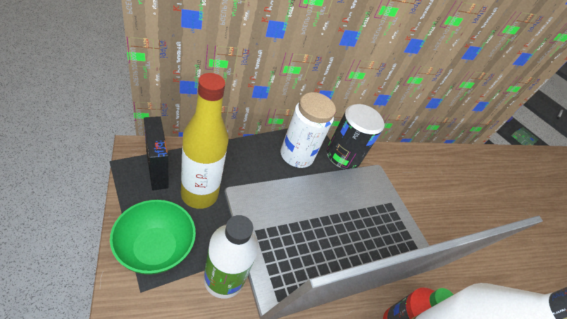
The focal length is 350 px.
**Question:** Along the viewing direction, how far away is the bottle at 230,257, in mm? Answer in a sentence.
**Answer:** From the viewpoint of this photo, the bottle at 230,257 is 399 mm away.

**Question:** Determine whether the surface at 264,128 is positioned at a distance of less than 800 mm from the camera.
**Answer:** Nope.

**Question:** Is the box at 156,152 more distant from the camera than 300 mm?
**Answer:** Yep.

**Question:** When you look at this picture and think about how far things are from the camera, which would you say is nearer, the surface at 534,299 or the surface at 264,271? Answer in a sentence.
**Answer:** Of the surface at 534,299 and the surface at 264,271, nearest the camera position is the surface at 534,299.

